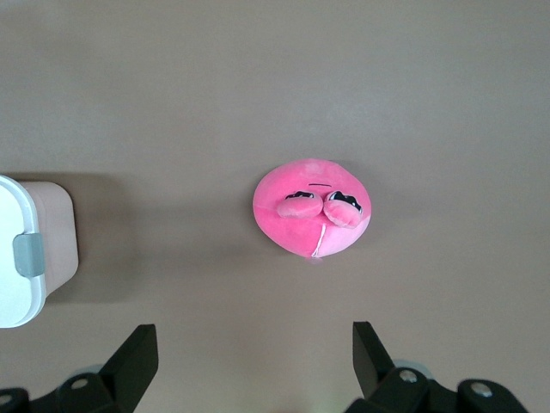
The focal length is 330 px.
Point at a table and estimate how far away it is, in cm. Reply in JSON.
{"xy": [258, 85], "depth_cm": 58.4}
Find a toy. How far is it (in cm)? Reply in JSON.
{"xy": [311, 206], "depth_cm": 43.6}
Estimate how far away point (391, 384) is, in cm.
10.3
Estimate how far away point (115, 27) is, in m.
0.576
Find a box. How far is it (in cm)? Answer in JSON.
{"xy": [30, 254], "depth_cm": 41.5}
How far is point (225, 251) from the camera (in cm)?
63.6
